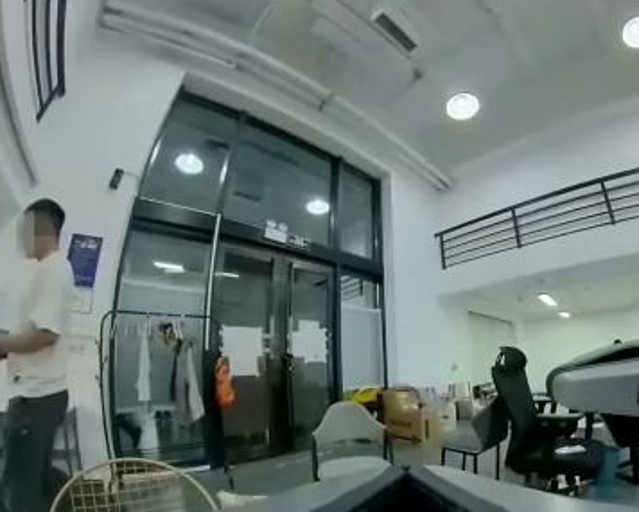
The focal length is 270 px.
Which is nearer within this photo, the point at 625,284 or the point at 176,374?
the point at 176,374

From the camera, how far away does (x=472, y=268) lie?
4.282m

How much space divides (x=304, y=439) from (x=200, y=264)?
7.834 ft

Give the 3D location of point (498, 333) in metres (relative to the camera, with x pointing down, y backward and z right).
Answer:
(1.887, -5.894, 4.680)

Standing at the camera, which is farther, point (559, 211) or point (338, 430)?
point (559, 211)

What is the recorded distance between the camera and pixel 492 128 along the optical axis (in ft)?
15.172

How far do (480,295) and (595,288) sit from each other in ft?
8.320

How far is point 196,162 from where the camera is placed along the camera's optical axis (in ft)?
11.467

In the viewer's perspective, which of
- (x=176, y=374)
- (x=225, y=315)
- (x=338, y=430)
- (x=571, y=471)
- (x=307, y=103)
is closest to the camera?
(x=571, y=471)

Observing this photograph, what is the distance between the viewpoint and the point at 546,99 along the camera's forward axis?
3622 millimetres

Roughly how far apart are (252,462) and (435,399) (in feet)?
8.484

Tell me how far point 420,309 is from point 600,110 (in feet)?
16.202

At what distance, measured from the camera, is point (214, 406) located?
257.5cm

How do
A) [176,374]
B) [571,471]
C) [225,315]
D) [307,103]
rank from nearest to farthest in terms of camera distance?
[571,471]
[176,374]
[225,315]
[307,103]

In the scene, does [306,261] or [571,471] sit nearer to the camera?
[571,471]

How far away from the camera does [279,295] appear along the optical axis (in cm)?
345.6

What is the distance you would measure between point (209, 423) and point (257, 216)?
2.499 m

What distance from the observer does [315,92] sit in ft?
12.947

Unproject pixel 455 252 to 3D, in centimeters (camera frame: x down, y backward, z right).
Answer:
(-16.4, -474.5, 250.8)

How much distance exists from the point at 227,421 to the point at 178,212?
2.278 meters

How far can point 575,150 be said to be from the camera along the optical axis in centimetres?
333.8

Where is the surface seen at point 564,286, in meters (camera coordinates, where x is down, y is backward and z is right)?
(0.295, -3.656, 4.412)

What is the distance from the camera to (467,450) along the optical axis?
1.366 m
